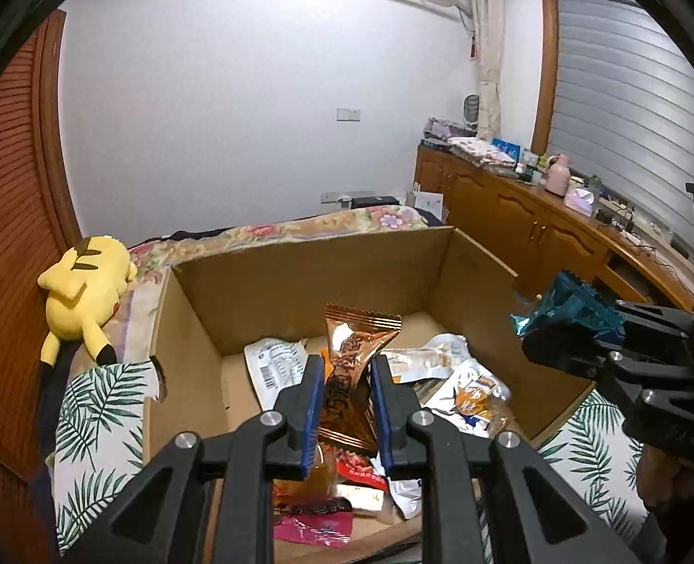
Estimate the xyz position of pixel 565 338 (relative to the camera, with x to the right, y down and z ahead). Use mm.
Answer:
(96, 24, 95)

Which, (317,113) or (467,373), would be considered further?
(317,113)

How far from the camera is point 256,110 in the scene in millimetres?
1432

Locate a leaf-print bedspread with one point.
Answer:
(102, 414)

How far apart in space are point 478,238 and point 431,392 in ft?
5.312

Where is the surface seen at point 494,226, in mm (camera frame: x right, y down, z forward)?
(858, -331, 1477)

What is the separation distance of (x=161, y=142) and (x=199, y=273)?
1666 millimetres

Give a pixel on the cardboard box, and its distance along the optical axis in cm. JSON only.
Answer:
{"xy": [305, 280], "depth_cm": 27.3}

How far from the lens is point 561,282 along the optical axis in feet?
0.307

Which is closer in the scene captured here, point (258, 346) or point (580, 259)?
point (258, 346)

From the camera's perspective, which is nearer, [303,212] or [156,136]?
[156,136]

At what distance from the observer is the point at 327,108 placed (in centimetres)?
158.7

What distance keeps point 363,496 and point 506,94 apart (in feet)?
7.348

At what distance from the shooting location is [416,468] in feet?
0.206

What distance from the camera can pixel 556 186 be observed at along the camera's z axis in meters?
1.180

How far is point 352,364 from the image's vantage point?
11.5cm

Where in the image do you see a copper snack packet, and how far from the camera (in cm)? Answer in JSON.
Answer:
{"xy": [351, 349], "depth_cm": 12.1}

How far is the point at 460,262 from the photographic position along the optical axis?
0.304 meters

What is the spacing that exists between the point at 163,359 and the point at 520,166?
1.891 meters

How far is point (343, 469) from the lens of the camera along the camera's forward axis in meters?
0.185
